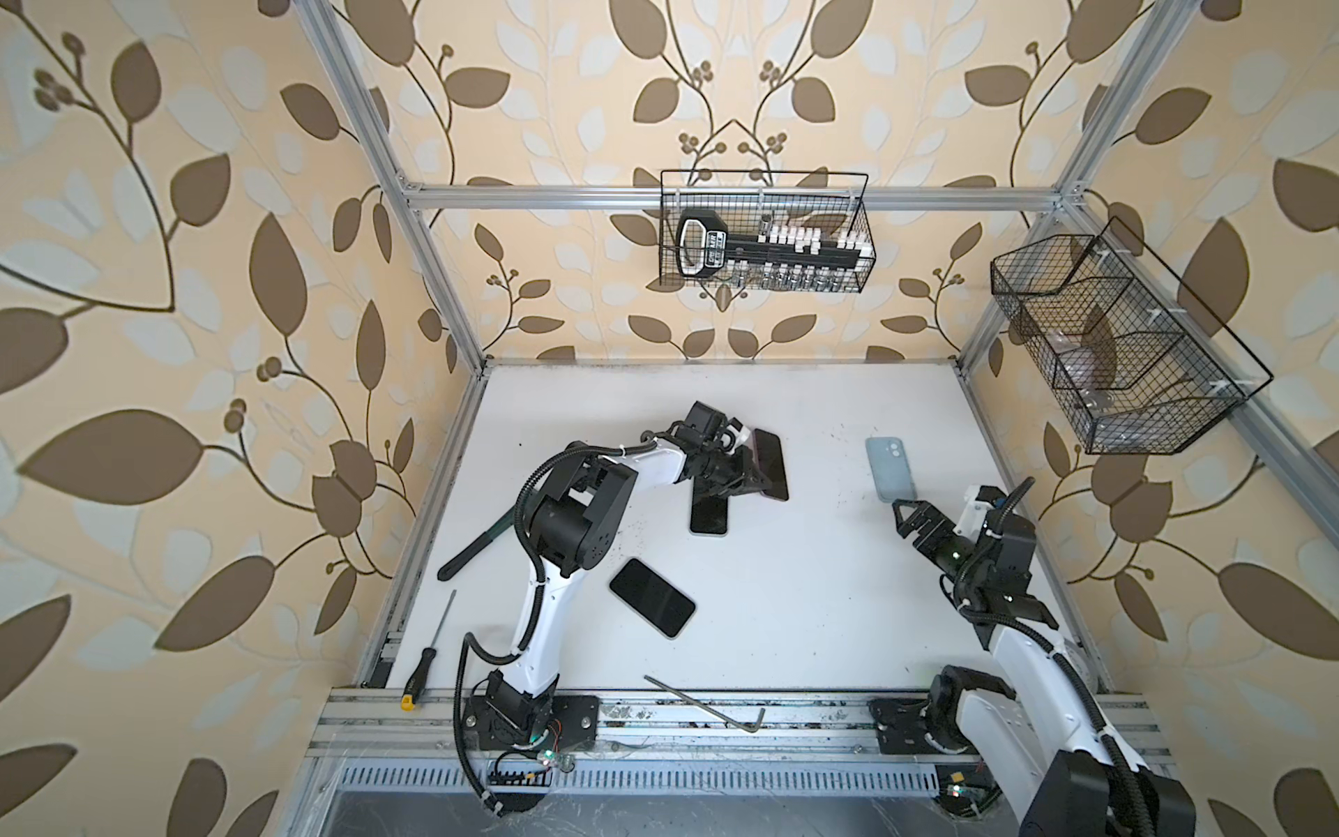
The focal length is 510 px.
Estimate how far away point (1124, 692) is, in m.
0.807
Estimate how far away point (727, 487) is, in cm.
90.7
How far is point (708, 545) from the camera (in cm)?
94.1
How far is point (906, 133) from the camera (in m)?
0.861
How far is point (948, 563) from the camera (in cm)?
73.6
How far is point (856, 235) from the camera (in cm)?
82.3
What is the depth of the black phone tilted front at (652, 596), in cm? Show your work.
Edge pixels: (619, 571), (685, 622)
True size ≈ 14.2 cm
Size in the image = sqrt((685 - 619)^2 + (622 - 571)^2) = 83 px
Distance from the camera = focal length * true size / size in the image = 510 * 14.2 / 83 = 87.3 cm
